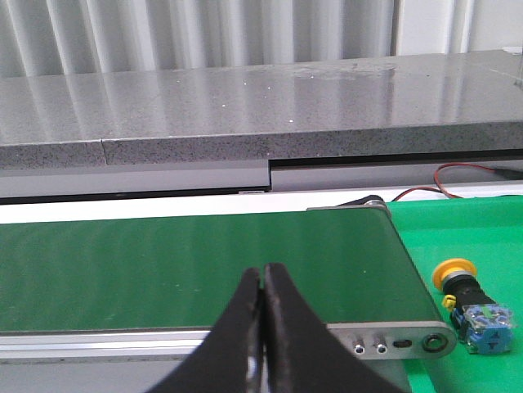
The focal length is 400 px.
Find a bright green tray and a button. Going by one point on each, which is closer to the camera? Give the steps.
Bright green tray: at (474, 229), depth ≈ 46.5 cm
Button: at (471, 303), depth ≈ 32.4 cm
Comparison: 32.4 < 46.5
Answer: button
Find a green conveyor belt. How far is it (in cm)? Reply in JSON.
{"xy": [196, 262], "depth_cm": 33.3}
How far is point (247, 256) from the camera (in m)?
0.335
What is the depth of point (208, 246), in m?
0.352
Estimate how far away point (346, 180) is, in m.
0.595
